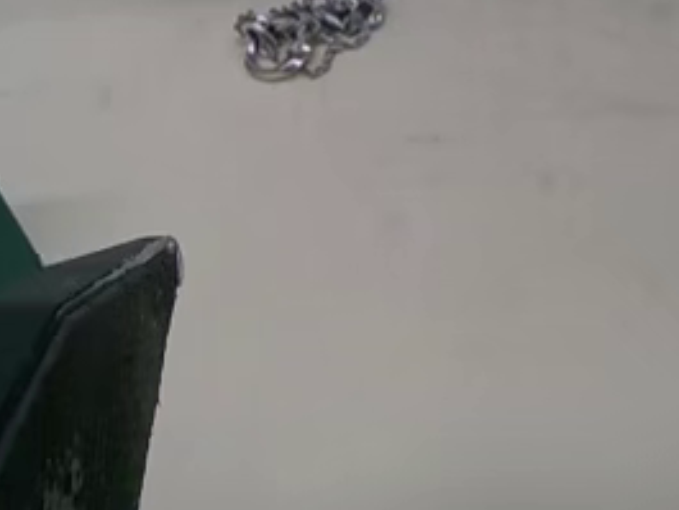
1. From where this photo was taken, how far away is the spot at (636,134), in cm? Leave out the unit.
23.4
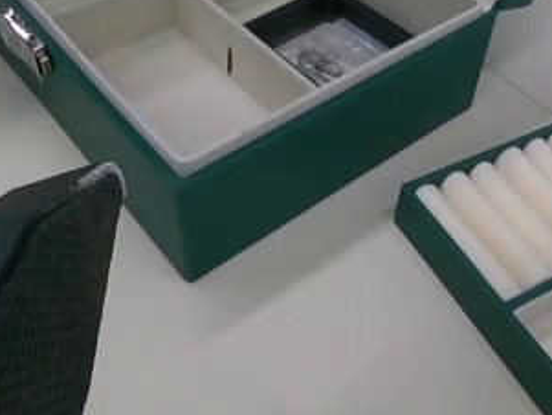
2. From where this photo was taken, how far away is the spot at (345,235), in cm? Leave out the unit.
30.3
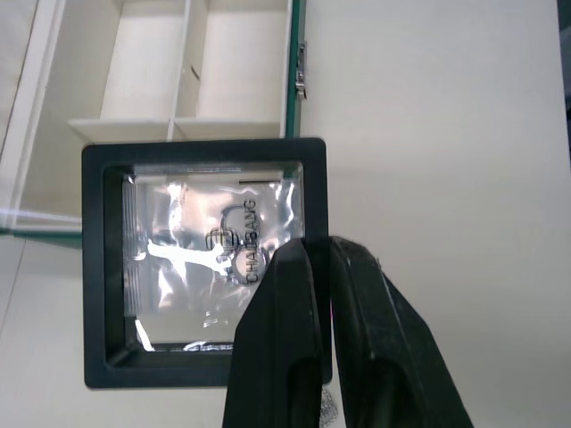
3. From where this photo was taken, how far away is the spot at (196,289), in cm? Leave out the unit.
10.5
